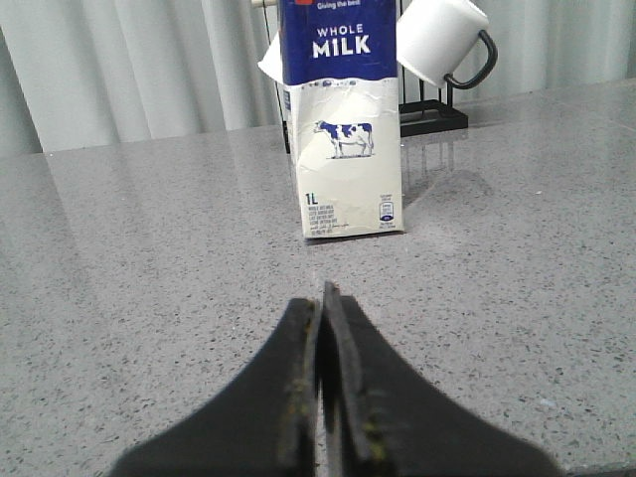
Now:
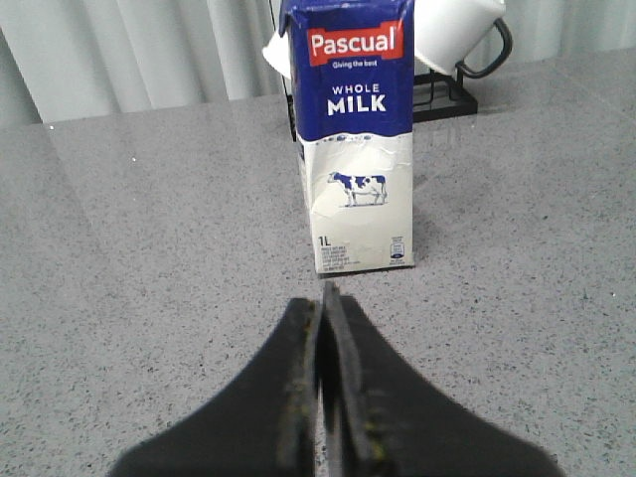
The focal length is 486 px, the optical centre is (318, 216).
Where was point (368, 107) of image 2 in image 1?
[352, 50]
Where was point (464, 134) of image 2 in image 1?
[456, 141]
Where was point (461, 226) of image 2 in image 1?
[453, 202]
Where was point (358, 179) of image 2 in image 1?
[344, 128]
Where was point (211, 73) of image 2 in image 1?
[210, 104]
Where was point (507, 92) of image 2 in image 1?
[496, 113]
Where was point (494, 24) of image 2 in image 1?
[479, 35]
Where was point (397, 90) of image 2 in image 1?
[381, 30]
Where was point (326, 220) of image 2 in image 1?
[313, 174]
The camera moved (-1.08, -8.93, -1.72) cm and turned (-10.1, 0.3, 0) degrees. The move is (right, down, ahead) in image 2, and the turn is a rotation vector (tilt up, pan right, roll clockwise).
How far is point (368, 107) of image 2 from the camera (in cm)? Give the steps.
In image 1: (352, 50)
Lens distortion: small
Without the rotation = (352, 50) rotated by (10.1, -0.3, 0) degrees = (352, -53)
Parallax in y = -53 - 107 = -160 px
Pixels from centre = -53 - 216 = -269 px
Depth = (focal length * move down - pixels from centre * move ahead) / parallax = (486 * (-8.93) - (-269) * (-1.72)) / (-160) = (-4339.98 - 462.68) / (-160) = -4802.66 / (-160) = 30.0 cm
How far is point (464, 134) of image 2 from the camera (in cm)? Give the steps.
In image 1: (456, 141)
Lens distortion: small
Without the rotation = (456, 141) rotated by (10.1, -0.3, 0) degrees = (459, 50)
Parallax in y = 50 - 134 = -84 px
Pixels from centre = 50 - 216 = -166 px
Depth = (focal length * move down - pixels from centre * move ahead) / parallax = (486 * (-8.93) - (-166) * (-1.72)) / (-84) = (-4339.98 - 285.52) / (-84) = -4625.5 / (-84) = 55.1 cm
